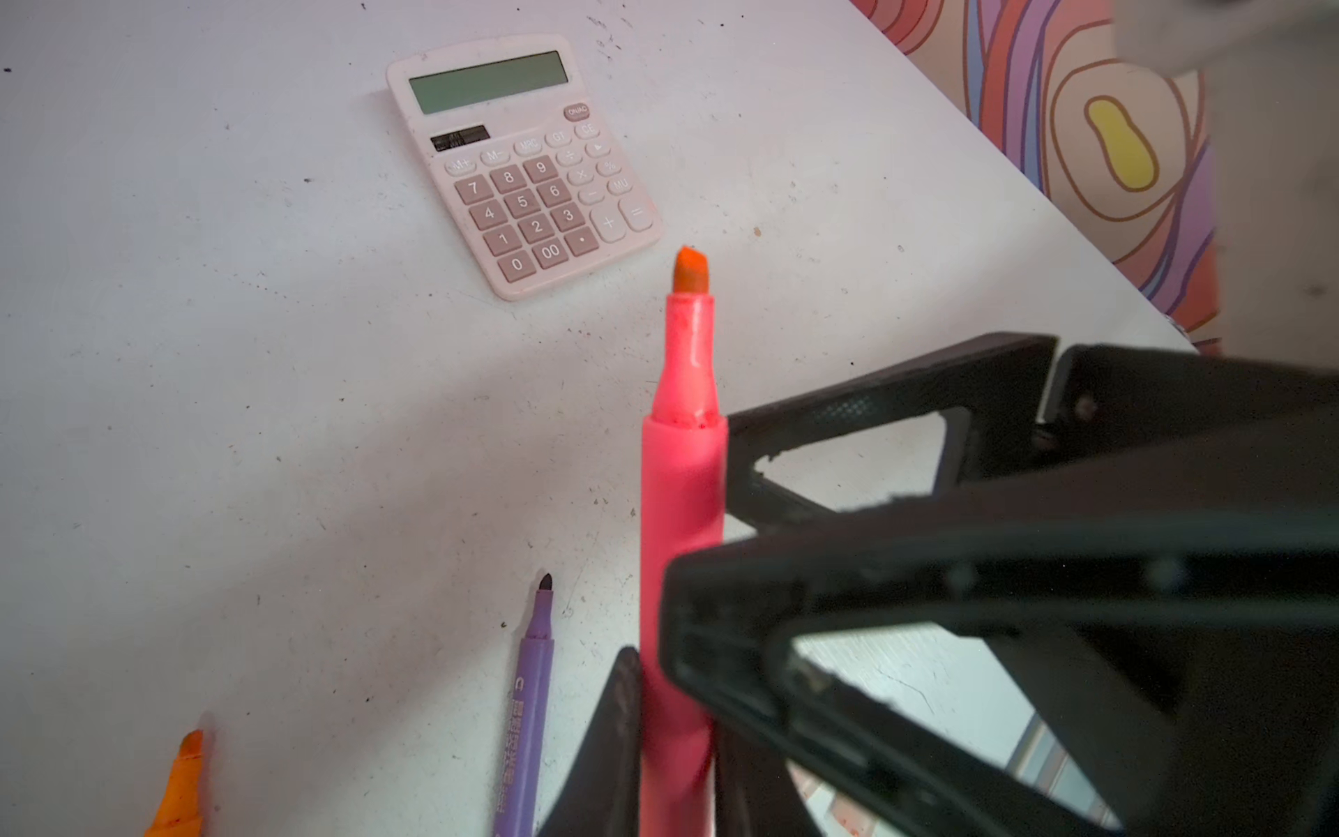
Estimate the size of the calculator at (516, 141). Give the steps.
Physical span ≈ 14.9 cm
Edges: (464, 43), (586, 272)
Span in the image = √((586 − 464)² + (272 − 43)²) = 259 px
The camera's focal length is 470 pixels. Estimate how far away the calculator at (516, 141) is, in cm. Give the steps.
Depth = focal length × physical span ÷ span in the image = 470 × 14.9 ÷ 259 = 27.0 cm
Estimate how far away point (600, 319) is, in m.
0.288
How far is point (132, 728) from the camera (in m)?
0.176
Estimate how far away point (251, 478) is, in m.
0.214
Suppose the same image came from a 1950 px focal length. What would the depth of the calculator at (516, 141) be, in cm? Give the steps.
Depth = focal length × physical span ÷ span in the image = 1950 × 14.9 ÷ 259 = 112.2 cm
